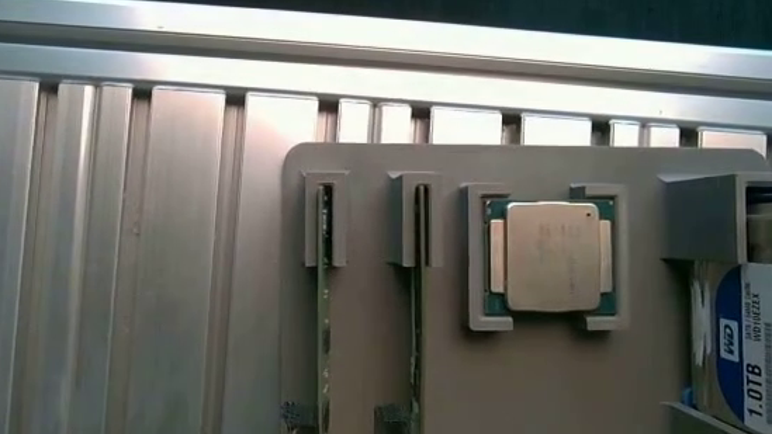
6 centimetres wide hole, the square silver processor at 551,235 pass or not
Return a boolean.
true

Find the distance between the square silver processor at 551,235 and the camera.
216 millimetres

